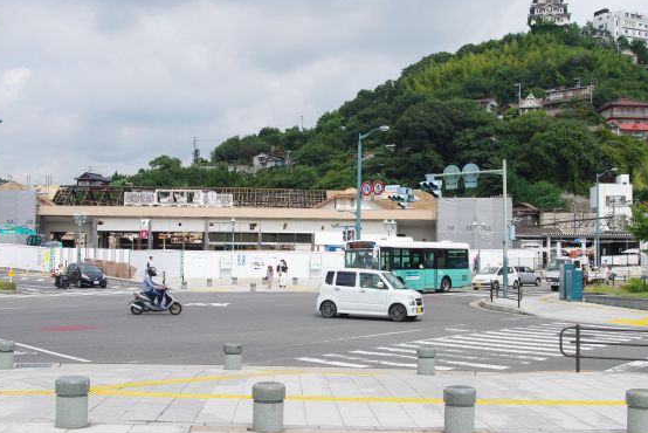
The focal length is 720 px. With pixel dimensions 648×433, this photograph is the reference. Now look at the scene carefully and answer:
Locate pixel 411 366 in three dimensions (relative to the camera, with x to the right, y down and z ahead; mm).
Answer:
(1888, 3259, 15569)

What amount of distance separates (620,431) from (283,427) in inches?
178

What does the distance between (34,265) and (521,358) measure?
54375 millimetres

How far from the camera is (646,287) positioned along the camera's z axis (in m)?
34.8

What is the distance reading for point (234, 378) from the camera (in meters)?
12.9

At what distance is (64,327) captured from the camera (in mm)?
22036

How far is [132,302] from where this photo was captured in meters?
26.7

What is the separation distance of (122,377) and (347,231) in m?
35.1

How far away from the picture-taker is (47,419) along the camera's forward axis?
9.47 m

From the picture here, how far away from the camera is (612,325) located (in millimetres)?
24964

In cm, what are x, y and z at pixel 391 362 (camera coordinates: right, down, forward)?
(152, 329, 1624)

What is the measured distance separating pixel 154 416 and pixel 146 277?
1766cm

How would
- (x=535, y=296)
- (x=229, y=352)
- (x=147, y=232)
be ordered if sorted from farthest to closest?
(x=147, y=232)
(x=535, y=296)
(x=229, y=352)

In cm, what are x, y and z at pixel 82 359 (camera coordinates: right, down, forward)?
(-532, 316, 1581)

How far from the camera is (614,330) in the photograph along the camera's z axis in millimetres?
14659

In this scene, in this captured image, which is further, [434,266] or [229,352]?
[434,266]

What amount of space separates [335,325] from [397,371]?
954cm

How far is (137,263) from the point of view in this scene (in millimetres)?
56341

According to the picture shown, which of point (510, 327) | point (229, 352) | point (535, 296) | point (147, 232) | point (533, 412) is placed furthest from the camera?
point (147, 232)

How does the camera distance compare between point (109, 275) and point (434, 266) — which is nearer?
point (434, 266)

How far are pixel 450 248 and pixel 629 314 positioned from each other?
15.8 m

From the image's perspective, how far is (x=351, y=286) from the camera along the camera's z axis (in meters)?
26.4

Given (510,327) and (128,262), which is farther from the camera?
(128,262)
